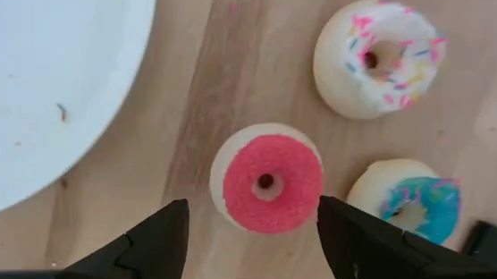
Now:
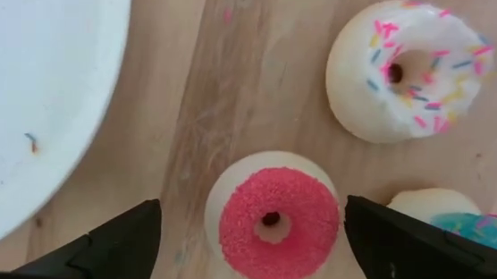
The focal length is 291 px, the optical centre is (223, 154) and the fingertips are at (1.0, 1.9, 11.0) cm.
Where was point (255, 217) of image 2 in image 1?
[253, 176]
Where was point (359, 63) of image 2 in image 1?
[340, 49]
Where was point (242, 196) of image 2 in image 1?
[242, 158]
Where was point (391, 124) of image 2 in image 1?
[365, 101]
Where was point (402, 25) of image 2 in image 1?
[375, 19]
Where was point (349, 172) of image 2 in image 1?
[332, 143]
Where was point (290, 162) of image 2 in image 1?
[284, 131]
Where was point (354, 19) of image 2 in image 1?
[337, 14]
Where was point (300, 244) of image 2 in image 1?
[291, 200]
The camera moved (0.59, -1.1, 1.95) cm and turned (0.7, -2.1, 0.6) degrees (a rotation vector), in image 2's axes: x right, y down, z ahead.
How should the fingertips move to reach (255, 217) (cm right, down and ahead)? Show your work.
Same point in image 1: (253, 176)
Lens distortion: small
With the camera's turn undone = (253, 176) rotated by (-0.7, 2.1, -0.6) degrees = (264, 179)
Parallax in y = 179 - 217 = -38 px
Pixels from centre = 179 - 154 = 25 px
Depth = (focal length · move down - pixels from centre · move ahead) / parallax = (291 · (-1.1) - 25 · 1.95) / (-38) = (-320.1 - 48.75) / (-38) = -368.85 / (-38) = 9.7 cm
Right of the camera = (x - centre x) · depth / focal length = (255 - 223) · 9.7 / 291 = 1.1 cm
Down from the camera = (y - centre y) · depth / focal length = (217 - 154) · 9.7 / 291 = 2.1 cm
From the fingertips = (right, down, depth) - fingertips = (1.1, 2.1, 9.7) - (1.0, 1.9, 11.0) = (0.1, 0.2, -1.3) cm
Between the fingers? yes
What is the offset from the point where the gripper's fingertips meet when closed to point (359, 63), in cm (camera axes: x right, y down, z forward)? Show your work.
Same point in image 1: (340, 49)
Lens distortion: small
With the camera's turn undone = (340, 49) rotated by (-0.7, 2.1, -0.6) degrees = (351, 50)
Parallax in y = 50 - 63 = -13 px
Pixels from centre = 50 - 154 = -104 px
Depth = (focal length · move down - pixels from centre · move ahead) / parallax = (291 · (-1.1) - (-104) · 1.95) / (-13) = (-320.1 - (-202.8)) / (-13) = -117.3 / (-13) = 9.0 cm
Right of the camera = (x - centre x) · depth / focal length = (359 - 223) · 9.0 / 291 = 4.2 cm
Down from the camera = (y - centre y) · depth / focal length = (63 - 154) · 9.0 / 291 = -2.8 cm
From the fingertips = (right, down, depth) - fingertips = (4.2, -2.8, 9.0) - (1.0, 1.9, 11.0) = (3.2, -4.7, -2.0) cm
Between the fingers? no
